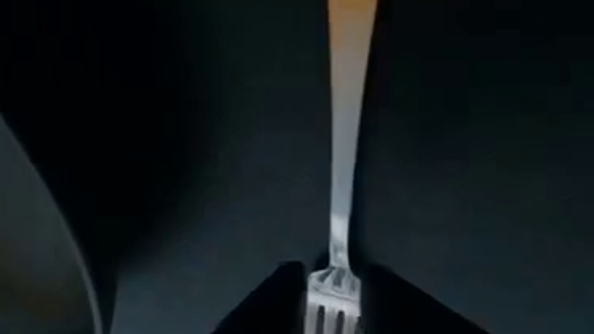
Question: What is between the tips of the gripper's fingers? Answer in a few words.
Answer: A metal fork

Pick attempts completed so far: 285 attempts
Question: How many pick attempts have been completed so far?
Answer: So far, 285 pick attempts have been completed.

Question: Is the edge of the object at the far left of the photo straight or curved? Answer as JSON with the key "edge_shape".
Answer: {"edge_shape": "curved"}

Question: Would point (x=494, y=87) be farther from the viewpoint than the orange-handled fork near (x=342, y=195)? Format: JSON
Answer: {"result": false}

Question: Can you tell how far point (x=47, y=306) is from the camera (centimeters)? Format: JSON
Answer: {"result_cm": 22.0}

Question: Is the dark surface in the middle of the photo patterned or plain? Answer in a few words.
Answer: Plain, no visible pattern

